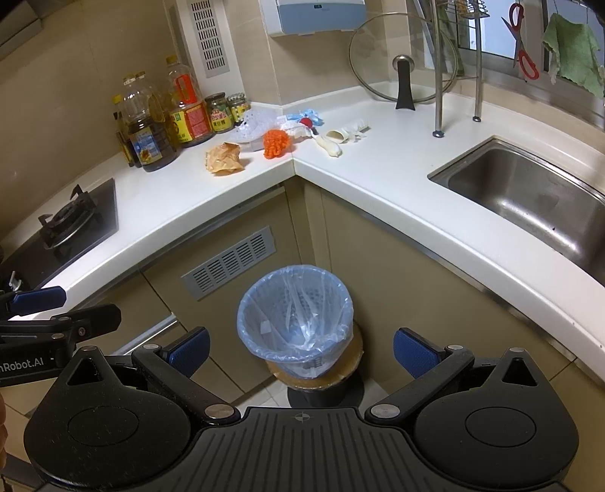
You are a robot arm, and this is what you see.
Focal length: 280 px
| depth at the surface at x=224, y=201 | 51 centimetres |
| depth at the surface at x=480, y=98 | 59 centimetres |
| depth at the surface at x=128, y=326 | 52 centimetres |
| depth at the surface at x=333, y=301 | 64 centimetres |
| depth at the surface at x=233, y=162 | 53 centimetres |
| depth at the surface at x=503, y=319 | 31 centimetres |
